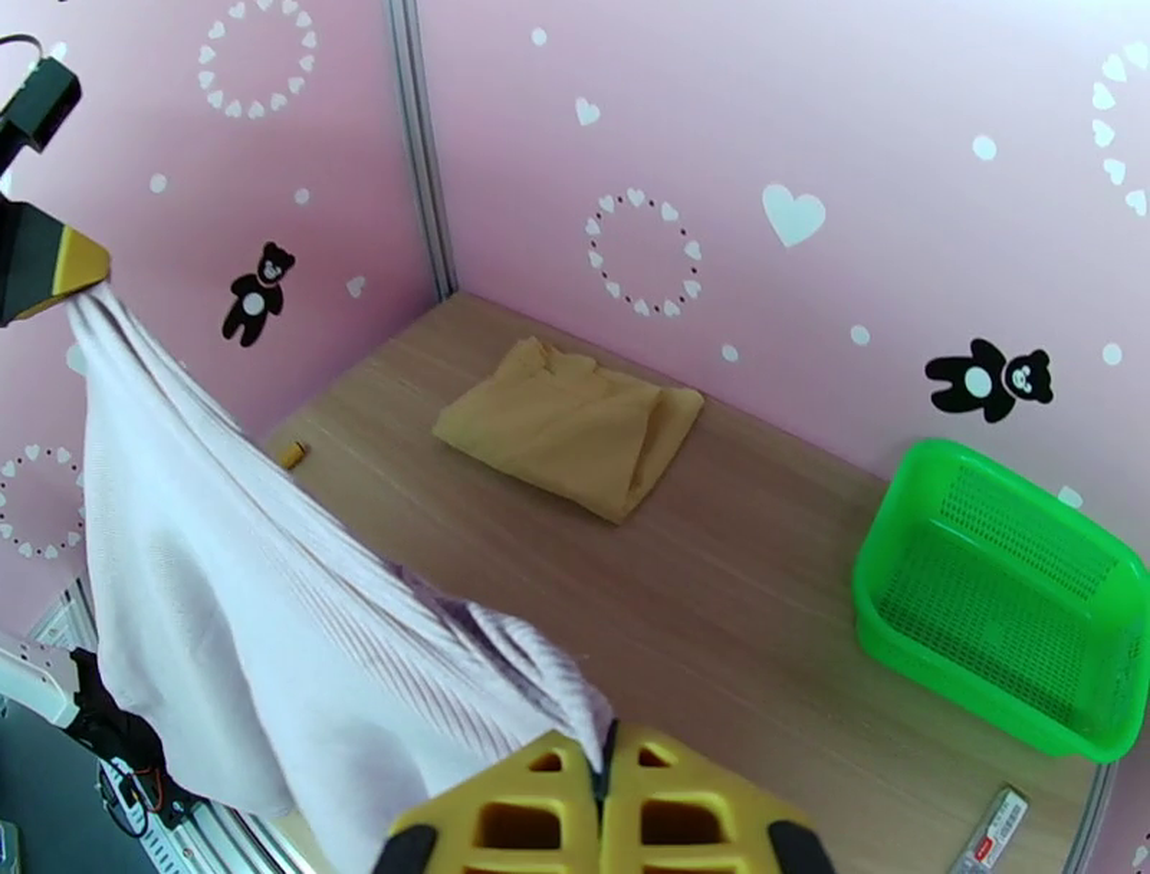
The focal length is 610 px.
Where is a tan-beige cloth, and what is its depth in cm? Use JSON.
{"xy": [581, 429], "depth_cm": 68.2}
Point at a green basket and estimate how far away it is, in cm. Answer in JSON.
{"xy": [996, 595], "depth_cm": 53.8}
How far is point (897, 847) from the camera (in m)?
0.386
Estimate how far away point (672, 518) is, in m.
0.639
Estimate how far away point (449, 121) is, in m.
0.745
